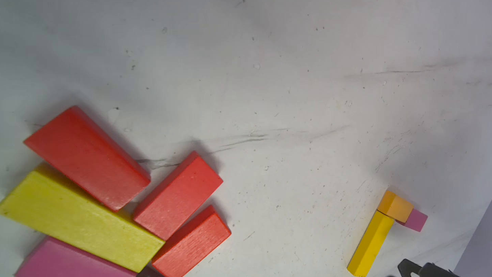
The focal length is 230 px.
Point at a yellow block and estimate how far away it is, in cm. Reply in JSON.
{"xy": [48, 202], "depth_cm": 13.2}
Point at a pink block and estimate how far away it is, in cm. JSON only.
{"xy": [416, 219], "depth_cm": 36.0}
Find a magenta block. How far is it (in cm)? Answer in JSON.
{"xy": [61, 267], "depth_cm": 14.4}
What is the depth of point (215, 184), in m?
0.178
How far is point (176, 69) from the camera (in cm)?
15.7
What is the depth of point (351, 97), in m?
0.241
